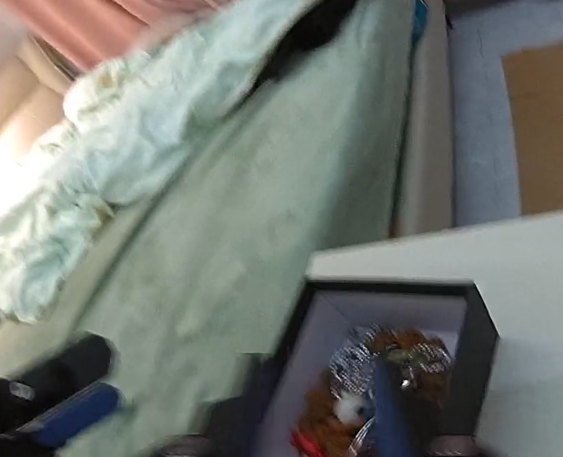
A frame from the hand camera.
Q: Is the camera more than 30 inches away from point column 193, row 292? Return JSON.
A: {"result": false}
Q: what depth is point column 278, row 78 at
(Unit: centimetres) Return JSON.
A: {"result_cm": 65.3}
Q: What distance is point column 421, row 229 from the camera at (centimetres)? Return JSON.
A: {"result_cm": 55.3}
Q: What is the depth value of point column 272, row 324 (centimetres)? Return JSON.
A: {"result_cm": 32.6}
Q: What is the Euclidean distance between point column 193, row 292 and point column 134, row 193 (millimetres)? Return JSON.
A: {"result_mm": 352}
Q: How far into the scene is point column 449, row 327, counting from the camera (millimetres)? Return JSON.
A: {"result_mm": 209}
